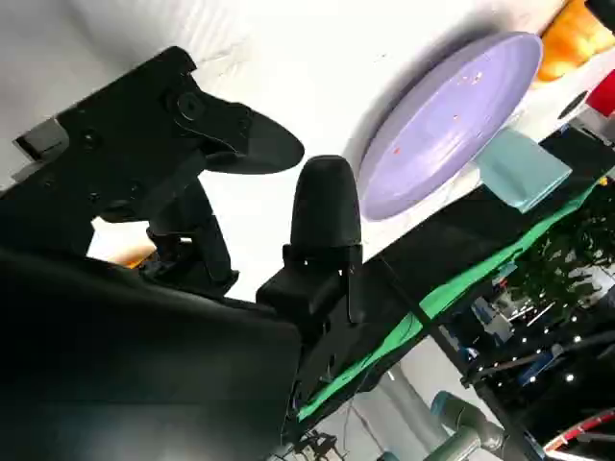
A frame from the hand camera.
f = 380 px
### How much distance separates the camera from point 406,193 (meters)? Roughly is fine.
0.41 meters

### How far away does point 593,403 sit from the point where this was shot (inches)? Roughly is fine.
194 inches

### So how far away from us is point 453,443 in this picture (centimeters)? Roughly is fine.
122 centimeters

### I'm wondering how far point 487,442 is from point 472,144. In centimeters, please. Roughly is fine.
129 centimeters

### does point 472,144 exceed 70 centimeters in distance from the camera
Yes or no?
no

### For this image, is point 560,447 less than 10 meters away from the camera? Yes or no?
yes

